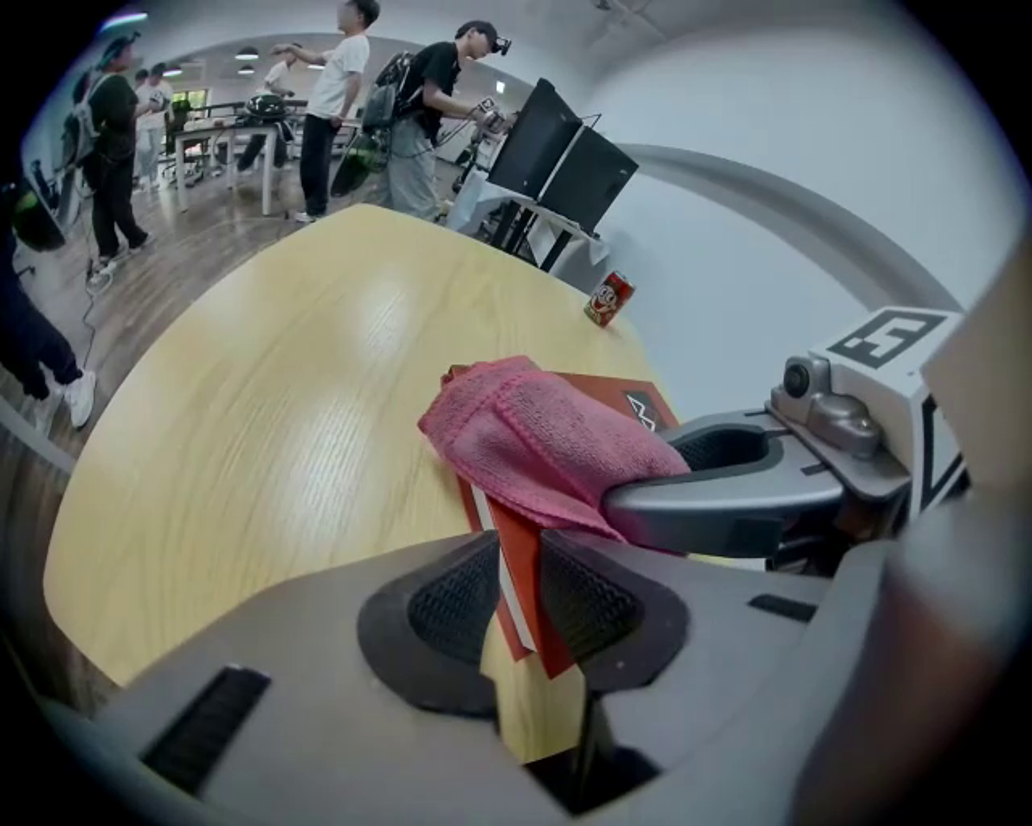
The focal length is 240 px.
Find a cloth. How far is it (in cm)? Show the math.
Position in the image: (513, 428)
Edges: (516, 510), (583, 394)
Apparent size = sqrt((583 - 516)^2 + (510 - 394)^2) = 134 px
True size ≈ 6.2 cm
Distance = focal length * true size / apparent size = 240 * 6.2 / 134 = 11.1 cm
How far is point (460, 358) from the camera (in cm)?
20.1
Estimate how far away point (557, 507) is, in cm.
10.3
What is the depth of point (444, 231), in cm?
35.8
